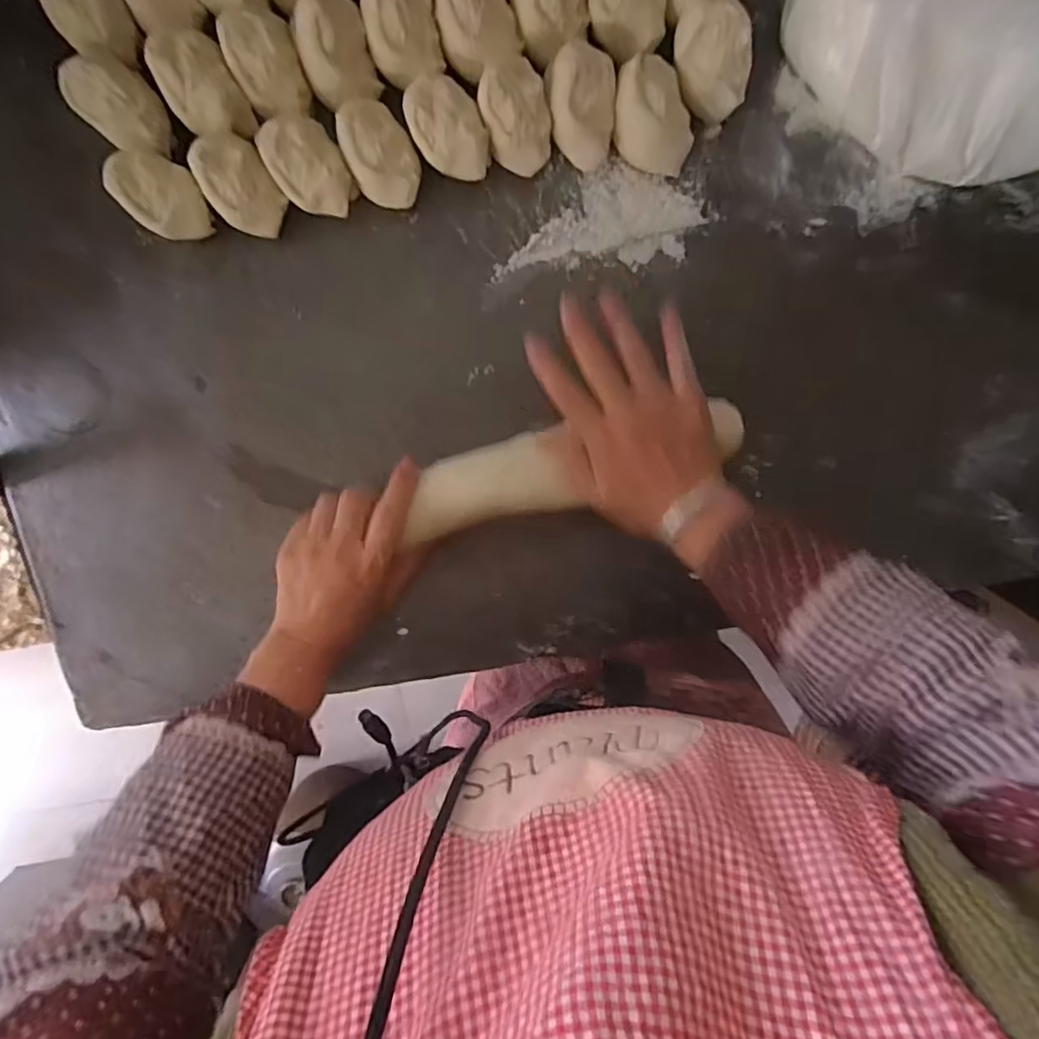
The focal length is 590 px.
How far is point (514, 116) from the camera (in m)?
0.402
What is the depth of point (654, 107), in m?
0.411
